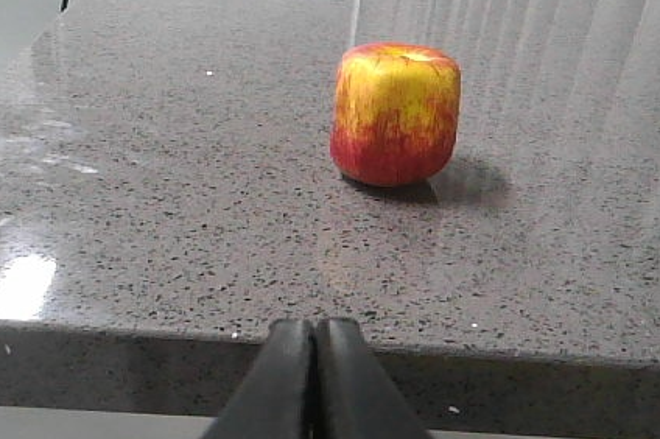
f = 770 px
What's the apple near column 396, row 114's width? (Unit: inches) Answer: I'd say 2.4 inches.
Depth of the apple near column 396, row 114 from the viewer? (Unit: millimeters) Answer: Approximately 362 millimeters.
